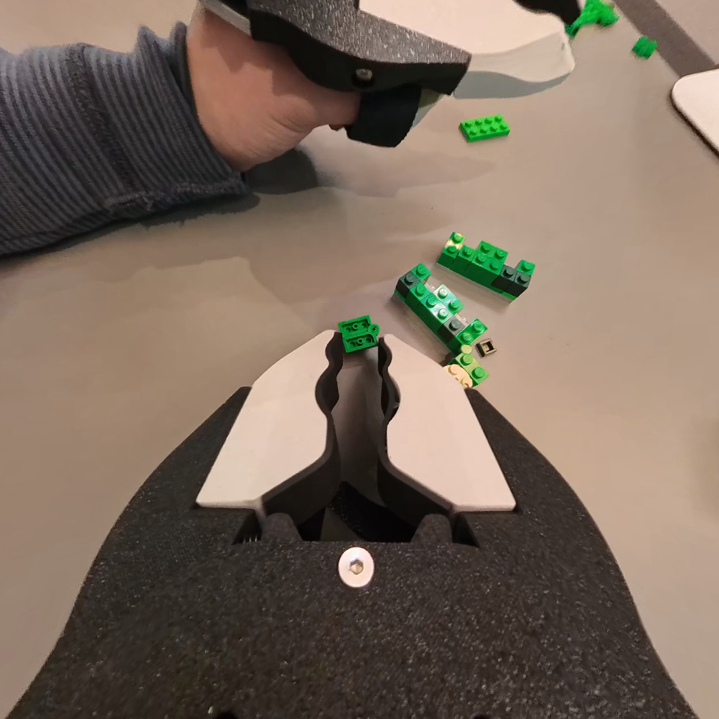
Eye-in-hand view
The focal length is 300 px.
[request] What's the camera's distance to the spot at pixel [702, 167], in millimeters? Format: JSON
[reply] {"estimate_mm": 220}
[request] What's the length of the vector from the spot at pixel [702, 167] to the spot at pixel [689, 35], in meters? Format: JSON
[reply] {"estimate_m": 0.169}
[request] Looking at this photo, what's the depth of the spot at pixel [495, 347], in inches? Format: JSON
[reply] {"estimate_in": 6.4}
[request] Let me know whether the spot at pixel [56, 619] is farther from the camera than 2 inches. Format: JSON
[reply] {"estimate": true}
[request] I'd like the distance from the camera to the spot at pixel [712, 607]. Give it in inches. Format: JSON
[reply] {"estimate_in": 5.2}
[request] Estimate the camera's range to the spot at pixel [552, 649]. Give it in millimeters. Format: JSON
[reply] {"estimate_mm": 41}
